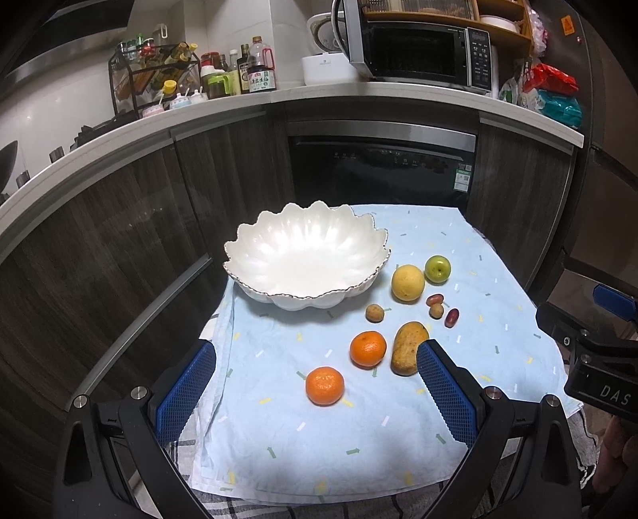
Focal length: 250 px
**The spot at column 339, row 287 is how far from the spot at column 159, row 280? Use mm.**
That's roughly 416mm.

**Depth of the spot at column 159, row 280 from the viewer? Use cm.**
Around 49.2cm.

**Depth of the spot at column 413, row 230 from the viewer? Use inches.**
It's about 20.8in away.

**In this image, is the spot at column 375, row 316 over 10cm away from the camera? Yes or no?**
yes

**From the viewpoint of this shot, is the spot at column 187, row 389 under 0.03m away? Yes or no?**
no

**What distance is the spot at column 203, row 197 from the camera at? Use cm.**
55.7cm, roughly.

